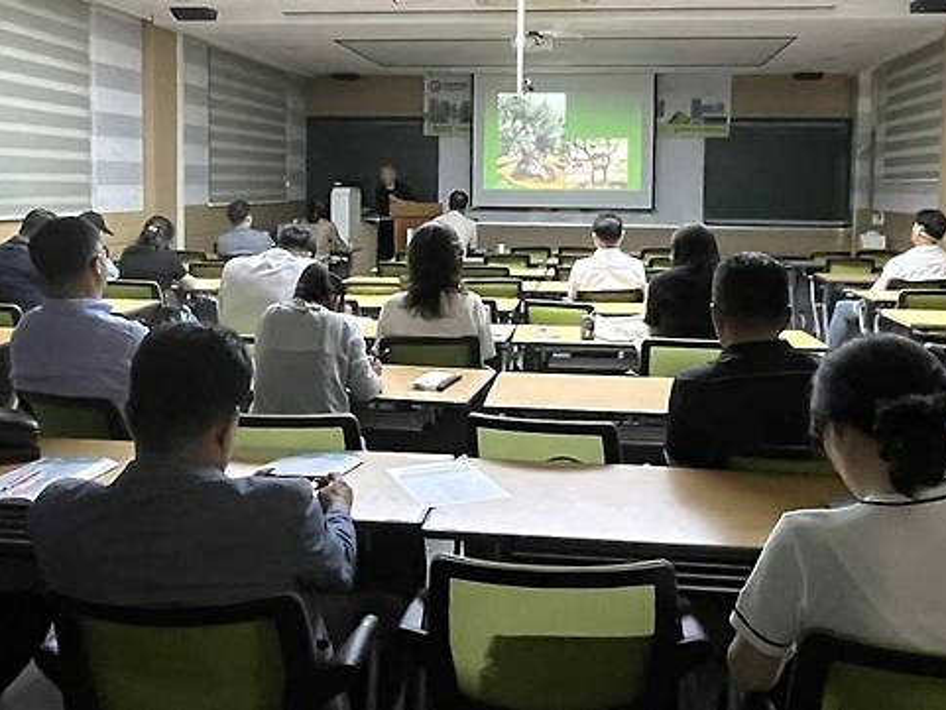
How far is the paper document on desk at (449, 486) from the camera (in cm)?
262.5
